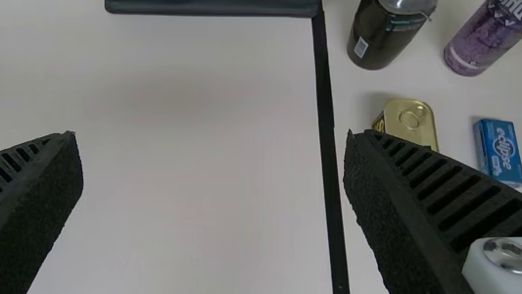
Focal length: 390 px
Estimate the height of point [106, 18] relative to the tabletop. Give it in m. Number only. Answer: 0.000
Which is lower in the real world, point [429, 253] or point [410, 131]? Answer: point [410, 131]
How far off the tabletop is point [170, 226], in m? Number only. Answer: 0.000
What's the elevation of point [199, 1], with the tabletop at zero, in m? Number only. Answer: 0.021
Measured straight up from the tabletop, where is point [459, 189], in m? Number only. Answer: 0.353
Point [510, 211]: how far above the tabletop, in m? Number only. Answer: 0.357
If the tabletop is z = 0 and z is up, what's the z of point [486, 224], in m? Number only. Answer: 0.359
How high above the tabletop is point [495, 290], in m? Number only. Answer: 0.372
